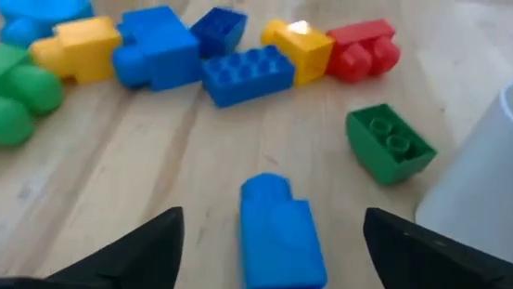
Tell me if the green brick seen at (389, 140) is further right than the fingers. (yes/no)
Yes
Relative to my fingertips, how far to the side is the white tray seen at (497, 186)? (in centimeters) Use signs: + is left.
-8.5
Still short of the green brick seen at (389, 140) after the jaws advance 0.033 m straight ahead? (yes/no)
Yes
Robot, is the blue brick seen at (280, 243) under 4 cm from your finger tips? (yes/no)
Yes
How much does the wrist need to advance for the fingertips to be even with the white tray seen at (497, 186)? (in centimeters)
0.9
